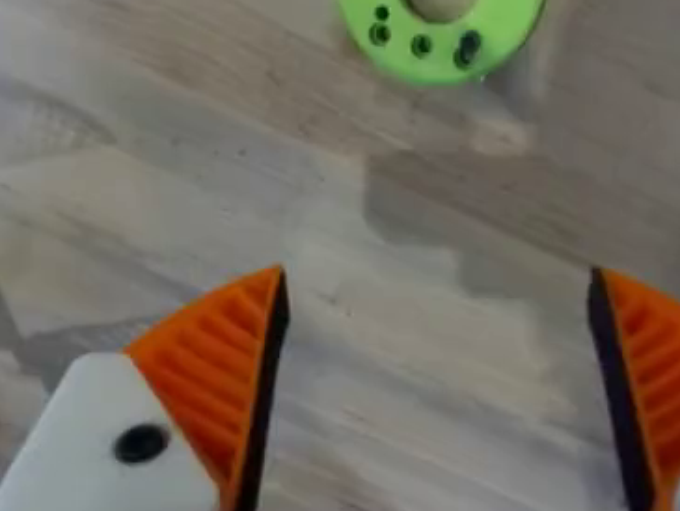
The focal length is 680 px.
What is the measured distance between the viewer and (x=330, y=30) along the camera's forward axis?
0.319 meters

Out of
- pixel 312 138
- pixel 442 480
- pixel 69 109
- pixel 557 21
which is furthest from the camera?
pixel 442 480

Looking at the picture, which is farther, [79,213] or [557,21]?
[79,213]

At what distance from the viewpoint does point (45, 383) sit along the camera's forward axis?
1.427 ft

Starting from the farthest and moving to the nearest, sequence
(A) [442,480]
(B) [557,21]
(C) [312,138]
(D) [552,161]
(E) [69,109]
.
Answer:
(A) [442,480]
(E) [69,109]
(C) [312,138]
(D) [552,161]
(B) [557,21]

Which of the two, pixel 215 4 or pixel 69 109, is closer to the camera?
pixel 215 4

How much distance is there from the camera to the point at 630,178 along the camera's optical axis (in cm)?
30.9

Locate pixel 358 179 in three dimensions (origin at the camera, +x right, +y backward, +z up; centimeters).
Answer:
(1.0, -34.2, 3.8)

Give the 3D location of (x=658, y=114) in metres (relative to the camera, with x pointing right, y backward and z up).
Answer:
(0.145, -0.296, 0.065)

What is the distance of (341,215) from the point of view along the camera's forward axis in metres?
0.351

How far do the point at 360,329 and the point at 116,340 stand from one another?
144mm

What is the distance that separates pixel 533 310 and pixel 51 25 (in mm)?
275

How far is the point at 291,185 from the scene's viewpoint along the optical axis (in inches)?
13.83

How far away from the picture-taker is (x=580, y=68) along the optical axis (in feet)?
0.976

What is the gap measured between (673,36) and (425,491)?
0.281 meters

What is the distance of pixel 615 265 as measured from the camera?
0.326 meters

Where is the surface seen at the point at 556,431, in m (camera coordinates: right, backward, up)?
(0.120, -0.367, -0.099)

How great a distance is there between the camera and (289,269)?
36.9cm

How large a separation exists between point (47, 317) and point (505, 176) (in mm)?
273

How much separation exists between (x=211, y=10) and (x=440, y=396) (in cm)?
22.9

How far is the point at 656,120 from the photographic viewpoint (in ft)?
0.975

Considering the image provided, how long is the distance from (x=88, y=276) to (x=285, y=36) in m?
0.177

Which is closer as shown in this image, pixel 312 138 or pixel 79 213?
pixel 312 138
